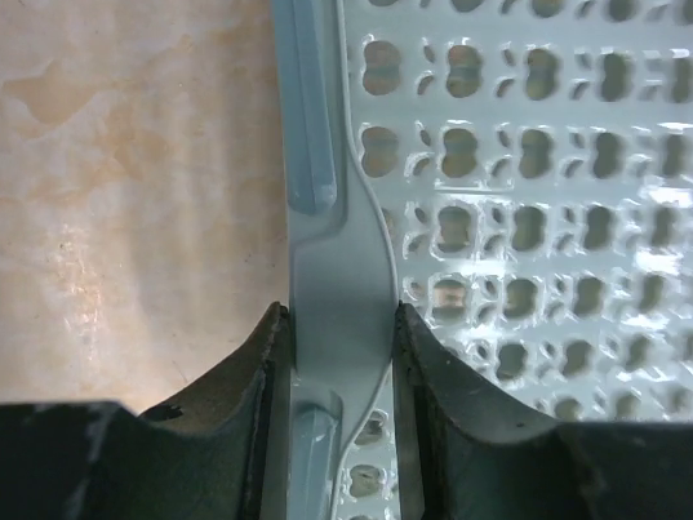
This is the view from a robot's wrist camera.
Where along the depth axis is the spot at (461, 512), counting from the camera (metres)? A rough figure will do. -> It's about 0.06 metres away.
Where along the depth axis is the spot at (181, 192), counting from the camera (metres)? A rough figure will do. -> It's about 0.31 metres away.
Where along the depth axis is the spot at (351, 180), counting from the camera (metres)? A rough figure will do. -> It's about 0.13 metres away.
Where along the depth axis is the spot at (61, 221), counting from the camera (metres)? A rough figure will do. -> It's about 0.28 metres away.
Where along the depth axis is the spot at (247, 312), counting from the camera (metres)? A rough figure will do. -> It's about 0.36 metres away.
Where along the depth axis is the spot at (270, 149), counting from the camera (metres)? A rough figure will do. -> It's about 0.33 metres away.
